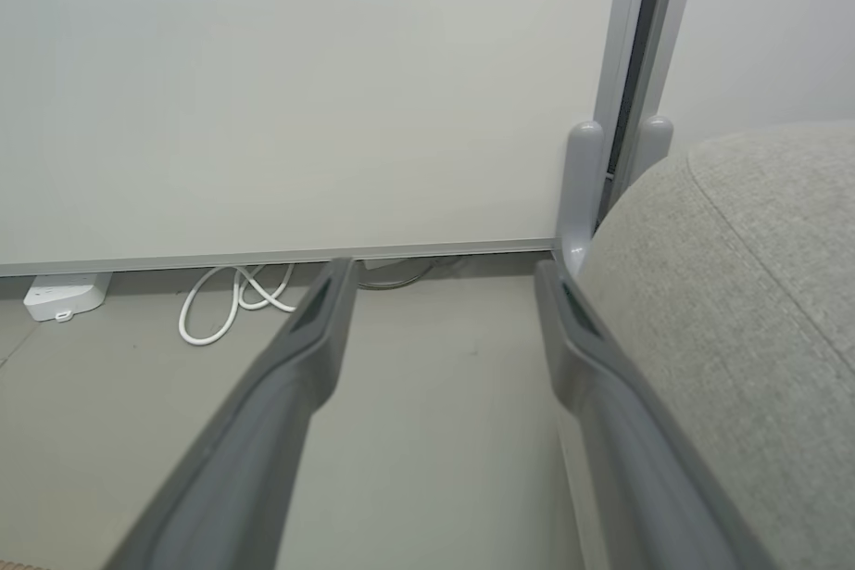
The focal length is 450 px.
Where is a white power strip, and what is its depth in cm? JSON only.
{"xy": [65, 298], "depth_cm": 61.1}
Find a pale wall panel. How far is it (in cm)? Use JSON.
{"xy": [231, 86], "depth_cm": 46.5}
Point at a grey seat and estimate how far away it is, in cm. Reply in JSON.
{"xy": [833, 309], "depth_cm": 14.3}
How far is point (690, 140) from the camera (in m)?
0.54
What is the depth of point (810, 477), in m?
0.12
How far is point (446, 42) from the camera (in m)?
0.45
